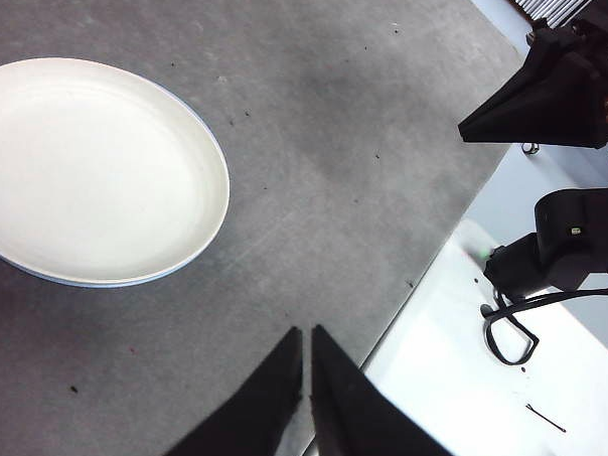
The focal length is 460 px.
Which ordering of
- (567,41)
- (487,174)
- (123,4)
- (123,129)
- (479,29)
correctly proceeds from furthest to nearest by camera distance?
(479,29) → (487,174) → (123,4) → (123,129) → (567,41)

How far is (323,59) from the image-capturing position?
1.906ft

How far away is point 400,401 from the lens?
410 mm

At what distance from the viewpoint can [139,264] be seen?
0.344 meters

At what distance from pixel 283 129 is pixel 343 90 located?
125 millimetres

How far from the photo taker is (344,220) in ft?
1.564

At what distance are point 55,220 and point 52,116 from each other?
0.299ft

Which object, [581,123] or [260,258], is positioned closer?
[581,123]

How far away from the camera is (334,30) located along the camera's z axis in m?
0.620

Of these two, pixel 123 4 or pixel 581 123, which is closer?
pixel 581 123

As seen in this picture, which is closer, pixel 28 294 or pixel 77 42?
pixel 28 294

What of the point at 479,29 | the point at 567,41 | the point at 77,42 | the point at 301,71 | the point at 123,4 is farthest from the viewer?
the point at 479,29

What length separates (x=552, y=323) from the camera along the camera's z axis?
55.3 centimetres

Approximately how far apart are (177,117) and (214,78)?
85mm

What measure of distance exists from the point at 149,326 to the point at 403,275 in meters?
0.260

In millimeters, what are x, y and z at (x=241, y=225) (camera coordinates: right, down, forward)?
(-58, -2, 418)

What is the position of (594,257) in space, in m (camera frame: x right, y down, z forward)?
(0.262, 0.026, 0.412)

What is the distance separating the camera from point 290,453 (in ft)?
1.142

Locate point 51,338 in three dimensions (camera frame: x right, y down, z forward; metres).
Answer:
(-0.169, 0.074, 0.309)

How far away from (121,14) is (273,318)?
13.30 inches

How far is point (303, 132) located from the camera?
1.661ft

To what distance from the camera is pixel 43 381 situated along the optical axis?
11.67 inches

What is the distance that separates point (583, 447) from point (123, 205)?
1.716ft
